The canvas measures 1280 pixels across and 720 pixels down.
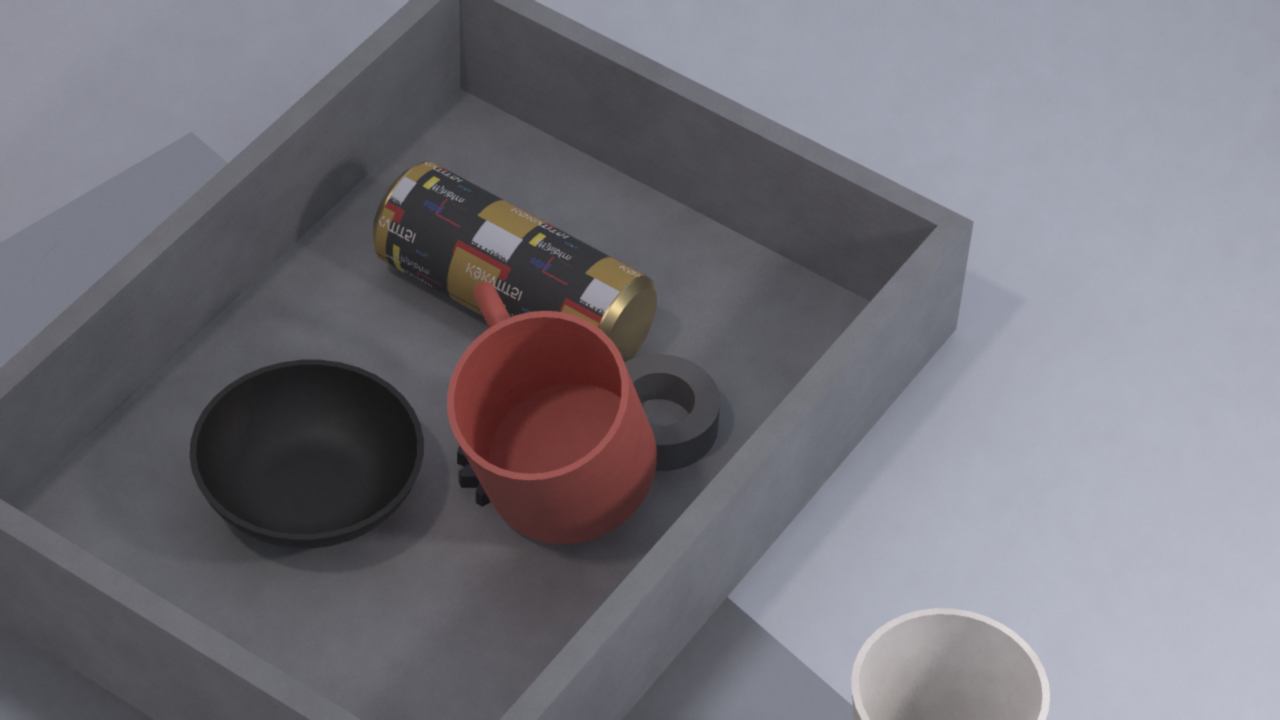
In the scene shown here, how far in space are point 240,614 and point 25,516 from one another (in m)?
0.112

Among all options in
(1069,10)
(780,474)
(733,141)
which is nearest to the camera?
(780,474)

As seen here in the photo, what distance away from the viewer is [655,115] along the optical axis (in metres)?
1.593

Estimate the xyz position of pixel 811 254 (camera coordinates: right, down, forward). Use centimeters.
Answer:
(8.3, -5.1, 158.9)

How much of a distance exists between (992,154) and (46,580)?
54.5cm

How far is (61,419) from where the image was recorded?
1.485m

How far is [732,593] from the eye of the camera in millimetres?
1474

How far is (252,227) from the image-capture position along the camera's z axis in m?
1.554

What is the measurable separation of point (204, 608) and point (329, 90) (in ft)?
0.879

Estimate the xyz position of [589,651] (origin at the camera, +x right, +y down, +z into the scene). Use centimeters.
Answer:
(-2.1, 12.0, 135.4)

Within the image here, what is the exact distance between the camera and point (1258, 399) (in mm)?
1561

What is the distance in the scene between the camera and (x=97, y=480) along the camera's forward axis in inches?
58.91

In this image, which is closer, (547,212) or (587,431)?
(587,431)

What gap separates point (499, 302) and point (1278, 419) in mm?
381

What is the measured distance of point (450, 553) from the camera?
1.476 meters

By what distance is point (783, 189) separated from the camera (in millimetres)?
1571
